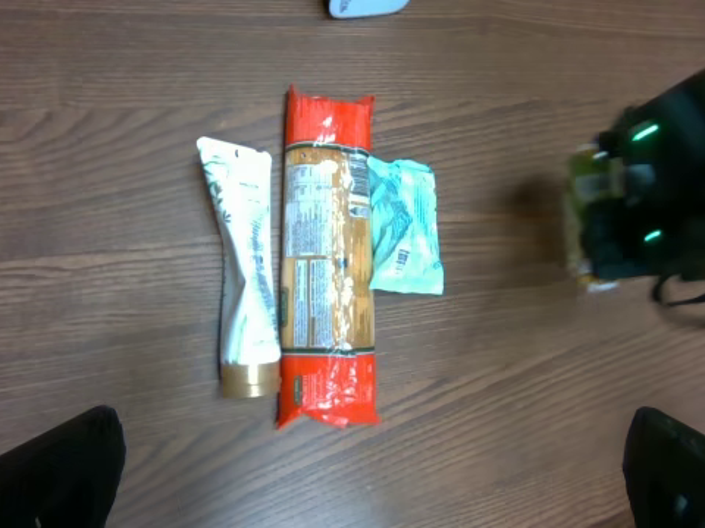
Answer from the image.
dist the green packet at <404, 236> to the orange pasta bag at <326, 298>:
3.7 inches
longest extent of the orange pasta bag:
11.3 inches
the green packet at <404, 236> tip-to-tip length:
4.8 inches
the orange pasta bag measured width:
3.1 inches
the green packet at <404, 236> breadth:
2.4 inches
